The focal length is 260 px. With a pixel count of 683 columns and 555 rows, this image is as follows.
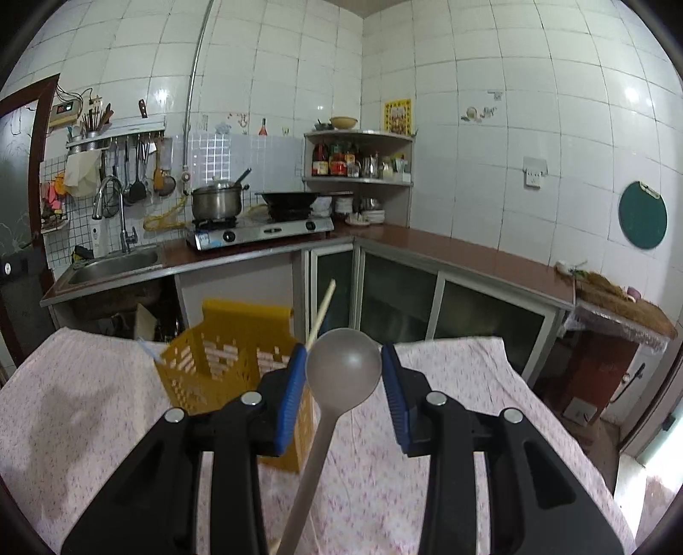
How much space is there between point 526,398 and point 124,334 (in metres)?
1.591

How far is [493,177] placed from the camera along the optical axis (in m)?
1.251

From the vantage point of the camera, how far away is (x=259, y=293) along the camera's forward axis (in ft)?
3.888

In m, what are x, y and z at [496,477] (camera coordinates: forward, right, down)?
(0.046, 0.041, 0.053)

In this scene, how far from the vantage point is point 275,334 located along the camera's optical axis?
0.849ft

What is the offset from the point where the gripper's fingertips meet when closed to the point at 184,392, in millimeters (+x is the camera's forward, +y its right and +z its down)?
(81, -158, 75)

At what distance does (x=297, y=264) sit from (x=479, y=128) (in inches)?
52.13

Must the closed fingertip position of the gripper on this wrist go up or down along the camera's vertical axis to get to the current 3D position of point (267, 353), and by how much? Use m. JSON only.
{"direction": "down", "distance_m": 0.042}

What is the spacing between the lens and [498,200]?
1.263 metres

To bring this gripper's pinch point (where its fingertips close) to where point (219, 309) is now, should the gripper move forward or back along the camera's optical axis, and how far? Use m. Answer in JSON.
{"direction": "forward", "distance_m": 0.129}

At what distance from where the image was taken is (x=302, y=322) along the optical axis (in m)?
1.362

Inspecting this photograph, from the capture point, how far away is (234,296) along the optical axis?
1.096m

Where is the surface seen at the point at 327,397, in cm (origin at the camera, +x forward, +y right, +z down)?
(11.1, -0.7, 5.3)

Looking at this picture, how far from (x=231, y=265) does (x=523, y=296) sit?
1156 millimetres

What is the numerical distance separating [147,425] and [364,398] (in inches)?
13.17

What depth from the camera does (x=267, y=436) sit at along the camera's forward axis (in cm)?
6.1

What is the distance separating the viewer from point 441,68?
123.6 centimetres

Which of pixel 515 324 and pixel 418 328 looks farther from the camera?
pixel 418 328

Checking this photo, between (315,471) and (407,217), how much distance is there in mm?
1824

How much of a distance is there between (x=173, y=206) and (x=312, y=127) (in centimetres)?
108.2

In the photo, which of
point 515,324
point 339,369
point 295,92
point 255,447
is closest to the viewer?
point 255,447

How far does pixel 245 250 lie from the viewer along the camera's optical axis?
1034 mm

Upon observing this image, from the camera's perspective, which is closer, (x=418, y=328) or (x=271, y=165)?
(x=418, y=328)

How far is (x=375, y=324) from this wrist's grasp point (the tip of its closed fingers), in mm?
1386

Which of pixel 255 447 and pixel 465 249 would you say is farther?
pixel 465 249

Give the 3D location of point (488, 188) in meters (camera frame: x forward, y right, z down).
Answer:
(1.292, 0.850, -0.537)

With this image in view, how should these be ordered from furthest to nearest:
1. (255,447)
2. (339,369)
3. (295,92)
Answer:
1. (295,92)
2. (339,369)
3. (255,447)
